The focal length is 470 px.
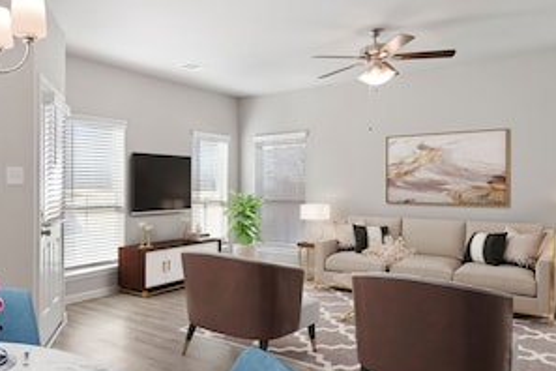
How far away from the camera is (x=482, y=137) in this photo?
6102mm

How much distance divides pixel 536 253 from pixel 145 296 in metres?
4.22

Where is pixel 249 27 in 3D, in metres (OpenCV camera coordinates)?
(-0.30, -1.47, 4.40)

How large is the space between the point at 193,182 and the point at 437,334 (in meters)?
4.80

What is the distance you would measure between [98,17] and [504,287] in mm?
4707

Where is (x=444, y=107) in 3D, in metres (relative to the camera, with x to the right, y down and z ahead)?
(1.99, -0.97, 6.30)

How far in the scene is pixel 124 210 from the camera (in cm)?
576

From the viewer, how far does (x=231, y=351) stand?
383 cm

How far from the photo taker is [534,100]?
584 centimetres

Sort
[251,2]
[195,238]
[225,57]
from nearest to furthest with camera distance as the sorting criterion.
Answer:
[251,2] → [225,57] → [195,238]

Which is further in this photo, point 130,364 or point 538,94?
point 538,94

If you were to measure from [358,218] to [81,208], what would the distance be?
12.0 ft

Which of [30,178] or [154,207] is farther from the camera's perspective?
[154,207]

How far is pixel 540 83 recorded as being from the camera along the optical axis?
5.80 m

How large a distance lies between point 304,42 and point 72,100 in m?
2.65

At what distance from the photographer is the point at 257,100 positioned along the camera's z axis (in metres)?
7.69

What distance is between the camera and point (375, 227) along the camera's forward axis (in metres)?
6.34

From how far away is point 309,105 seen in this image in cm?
722

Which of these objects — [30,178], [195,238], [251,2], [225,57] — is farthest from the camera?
[195,238]

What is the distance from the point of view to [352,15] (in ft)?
13.9

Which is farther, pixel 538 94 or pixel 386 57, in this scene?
pixel 538 94

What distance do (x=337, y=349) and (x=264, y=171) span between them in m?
4.03

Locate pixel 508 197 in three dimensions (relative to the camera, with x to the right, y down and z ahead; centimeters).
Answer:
(259, 15, 599)
